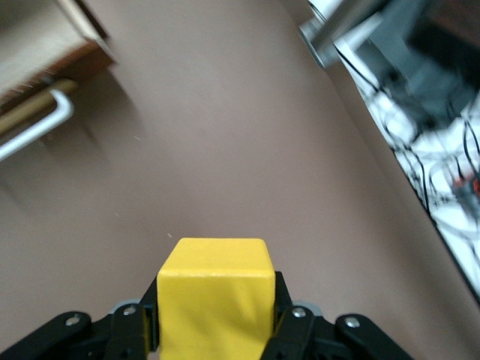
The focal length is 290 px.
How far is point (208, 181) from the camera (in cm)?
54.8
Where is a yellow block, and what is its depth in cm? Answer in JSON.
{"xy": [215, 283], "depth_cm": 12.8}
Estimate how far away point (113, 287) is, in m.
0.532
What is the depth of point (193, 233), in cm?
54.7
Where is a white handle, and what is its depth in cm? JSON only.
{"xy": [64, 110], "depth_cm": 37.0}
